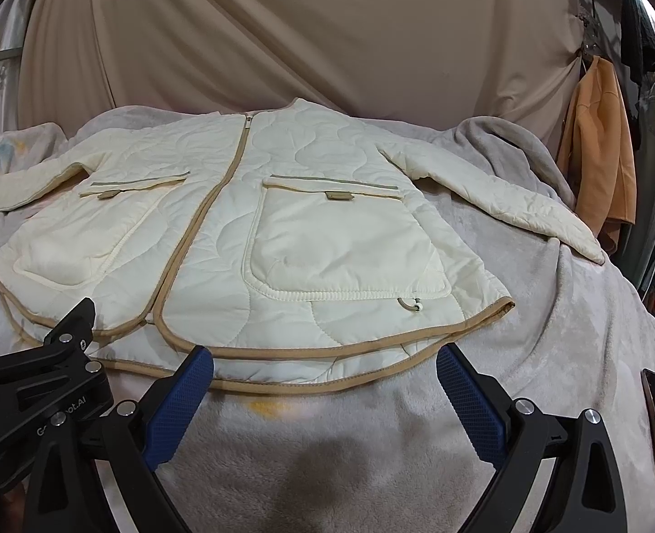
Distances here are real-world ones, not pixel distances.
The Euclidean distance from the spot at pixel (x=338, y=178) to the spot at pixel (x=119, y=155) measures 31.9 centimeters.
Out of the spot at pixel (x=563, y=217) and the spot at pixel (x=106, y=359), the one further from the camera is the spot at pixel (x=563, y=217).
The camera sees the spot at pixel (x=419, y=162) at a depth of 33.5 centimeters.
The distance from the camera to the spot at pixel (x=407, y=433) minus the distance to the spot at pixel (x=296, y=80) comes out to -40.6 centimeters.
